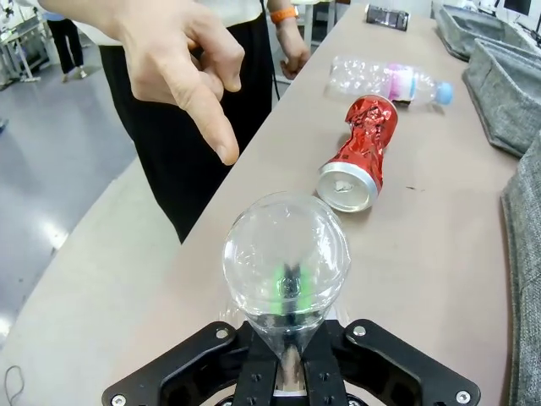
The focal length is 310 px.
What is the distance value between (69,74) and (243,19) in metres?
3.685

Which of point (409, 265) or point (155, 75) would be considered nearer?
point (155, 75)

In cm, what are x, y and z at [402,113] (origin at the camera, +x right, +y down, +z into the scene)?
(16.7, -12.2, 36.3)

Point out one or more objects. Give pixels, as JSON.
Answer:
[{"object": "clear plastic cup", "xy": [286, 269]}]

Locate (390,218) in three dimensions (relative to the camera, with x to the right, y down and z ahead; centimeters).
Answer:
(10.1, 0.9, 25.3)

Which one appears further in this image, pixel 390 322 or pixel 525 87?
pixel 525 87

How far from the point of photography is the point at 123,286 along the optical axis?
1189 millimetres

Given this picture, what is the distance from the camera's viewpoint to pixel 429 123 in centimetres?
35.2

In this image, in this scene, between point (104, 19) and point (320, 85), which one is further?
point (320, 85)

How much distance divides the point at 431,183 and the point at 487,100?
0.694 ft

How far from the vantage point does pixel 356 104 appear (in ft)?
0.970

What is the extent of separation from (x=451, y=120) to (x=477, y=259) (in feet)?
0.734

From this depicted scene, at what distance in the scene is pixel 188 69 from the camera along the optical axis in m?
0.186

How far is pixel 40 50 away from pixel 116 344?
492.3 cm

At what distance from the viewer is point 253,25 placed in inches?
17.75

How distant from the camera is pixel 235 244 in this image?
0.401 feet

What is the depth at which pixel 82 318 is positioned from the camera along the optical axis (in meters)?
1.073

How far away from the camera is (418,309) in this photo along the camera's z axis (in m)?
0.198
